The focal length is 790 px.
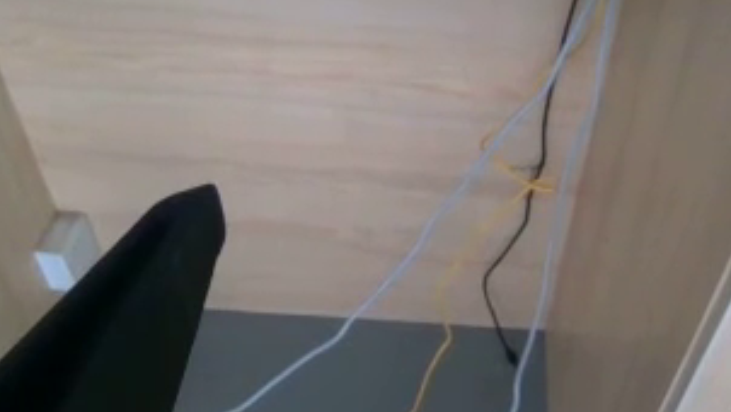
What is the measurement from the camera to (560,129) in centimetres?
100.1

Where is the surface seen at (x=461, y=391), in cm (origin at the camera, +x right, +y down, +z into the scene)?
(15.2, 28.9, 122.9)

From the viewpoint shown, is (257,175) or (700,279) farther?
(257,175)

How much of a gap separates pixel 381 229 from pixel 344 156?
143mm

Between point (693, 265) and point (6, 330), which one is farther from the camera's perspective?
point (6, 330)

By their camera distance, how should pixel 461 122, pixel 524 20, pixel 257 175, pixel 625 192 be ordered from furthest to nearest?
pixel 257 175 > pixel 461 122 > pixel 524 20 > pixel 625 192

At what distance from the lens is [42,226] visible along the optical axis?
1.206m

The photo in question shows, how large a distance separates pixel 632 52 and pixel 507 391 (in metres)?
0.627

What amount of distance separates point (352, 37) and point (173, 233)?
0.878m

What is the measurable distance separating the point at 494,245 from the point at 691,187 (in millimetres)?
623

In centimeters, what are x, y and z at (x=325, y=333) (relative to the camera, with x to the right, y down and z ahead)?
(-5.8, 20.9, 131.8)

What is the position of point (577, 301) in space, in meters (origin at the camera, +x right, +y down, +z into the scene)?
(0.272, 0.124, 1.000)

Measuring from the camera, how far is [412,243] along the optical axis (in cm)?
120.1

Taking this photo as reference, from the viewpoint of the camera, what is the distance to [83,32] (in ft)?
3.372

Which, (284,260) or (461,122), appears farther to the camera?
(284,260)

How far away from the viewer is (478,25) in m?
0.933

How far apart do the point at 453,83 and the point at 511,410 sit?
51.8 centimetres

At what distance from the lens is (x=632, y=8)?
791mm

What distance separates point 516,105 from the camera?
100.0 cm

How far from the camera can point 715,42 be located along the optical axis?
529mm

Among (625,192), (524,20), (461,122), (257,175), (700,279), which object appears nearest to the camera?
(700,279)

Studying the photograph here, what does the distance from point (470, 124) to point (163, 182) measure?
1.485 ft

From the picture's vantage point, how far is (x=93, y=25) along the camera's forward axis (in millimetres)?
1020
